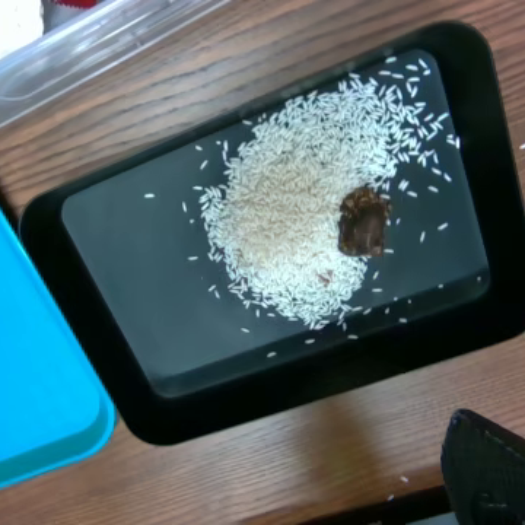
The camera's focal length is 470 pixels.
For the black tray, is its width over 4.4 in?
(a) No
(b) Yes
-> b
The black tray — real length?
(a) 11.1 in
(b) 6.4 in
-> a
